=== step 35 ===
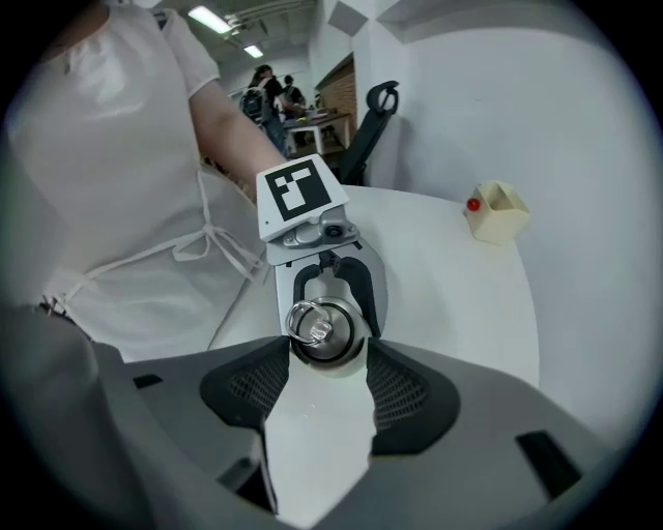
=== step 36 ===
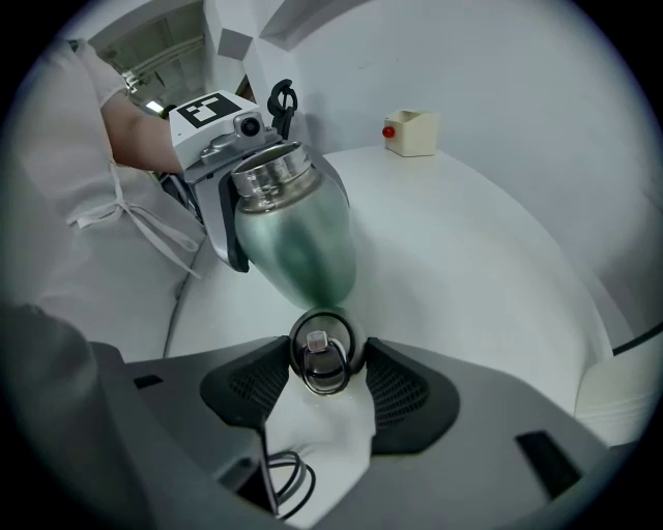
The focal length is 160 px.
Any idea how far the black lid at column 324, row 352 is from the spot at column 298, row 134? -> approx. 1302 mm
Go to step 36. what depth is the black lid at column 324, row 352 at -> approx. 84 mm
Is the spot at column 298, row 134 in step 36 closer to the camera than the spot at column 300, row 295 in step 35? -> no
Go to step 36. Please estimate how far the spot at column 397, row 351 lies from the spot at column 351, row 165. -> approx. 388 mm
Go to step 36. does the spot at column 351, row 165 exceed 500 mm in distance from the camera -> no
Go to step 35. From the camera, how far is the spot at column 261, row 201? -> approx. 137 mm
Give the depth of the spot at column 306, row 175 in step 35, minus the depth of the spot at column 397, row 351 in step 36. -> 73 mm
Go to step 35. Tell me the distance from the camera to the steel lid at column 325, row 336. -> approx. 95 mm
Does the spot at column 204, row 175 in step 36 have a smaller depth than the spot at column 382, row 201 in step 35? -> yes
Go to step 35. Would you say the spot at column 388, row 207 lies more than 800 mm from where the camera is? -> no
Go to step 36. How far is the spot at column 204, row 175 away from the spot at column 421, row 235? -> approx. 233 mm
